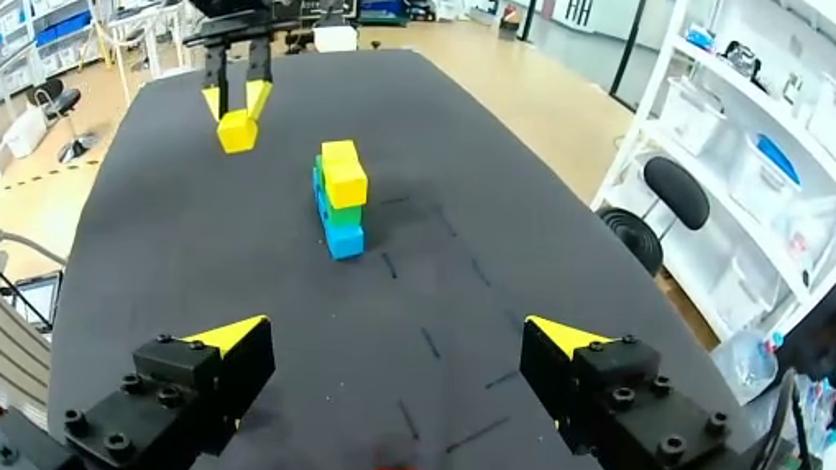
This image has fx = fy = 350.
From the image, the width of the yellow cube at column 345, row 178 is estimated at 35 mm.
